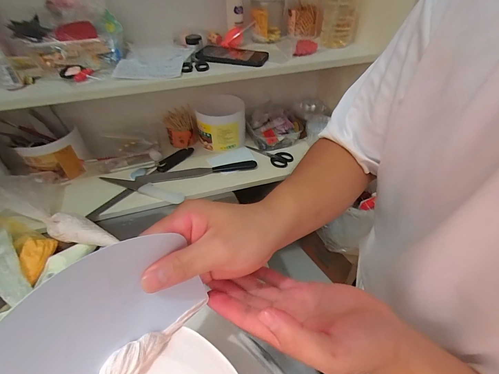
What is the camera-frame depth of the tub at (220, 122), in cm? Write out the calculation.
Edge pixels: (220, 94), (220, 151)
Real size parallel to the image plane ≈ 17.3 cm
Size in the image = 151 − 94 = 57 px
Focal length ≈ 270 px
Depth = focal length × real size ÷ size in the image = 270 × 17.3 ÷ 57 = 81.9 cm
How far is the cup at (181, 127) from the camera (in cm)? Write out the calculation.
Edge pixels: (174, 108), (188, 147)
Real size parallel to the image plane ≈ 12.7 cm
Size in the image = √((188 − 174)² + (147 − 108)²) = 41 px
Depth = focal length × real size ÷ size in the image = 270 × 12.7 ÷ 41 = 83.6 cm
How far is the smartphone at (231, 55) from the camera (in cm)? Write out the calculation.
Edge pixels: (196, 52), (268, 59)
Real size parallel to the image plane ≈ 16.3 cm
Size in the image = √((268 − 196)² + (59 − 52)²) = 72 px
Depth = focal length × real size ÷ size in the image = 270 × 16.3 ÷ 72 = 61.1 cm
